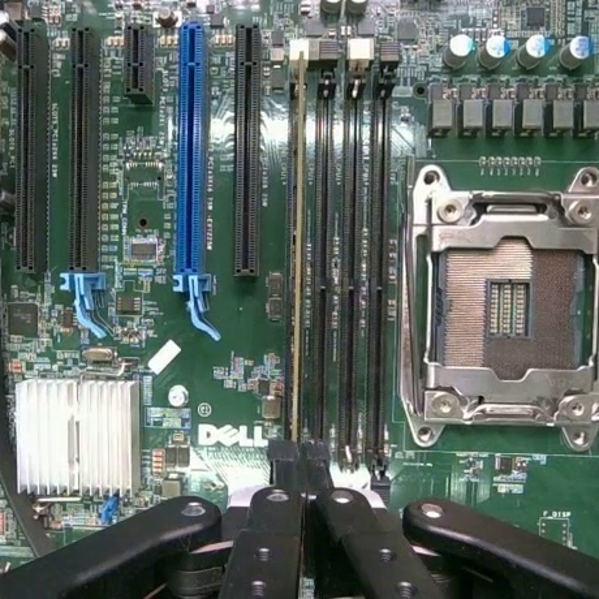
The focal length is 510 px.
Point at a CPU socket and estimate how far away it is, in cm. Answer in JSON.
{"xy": [512, 270], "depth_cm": 18.4}
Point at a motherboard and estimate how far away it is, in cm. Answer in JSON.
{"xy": [304, 214], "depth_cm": 18.9}
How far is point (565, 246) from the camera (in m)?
0.179
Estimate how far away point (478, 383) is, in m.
0.183
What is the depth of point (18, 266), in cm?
18.9
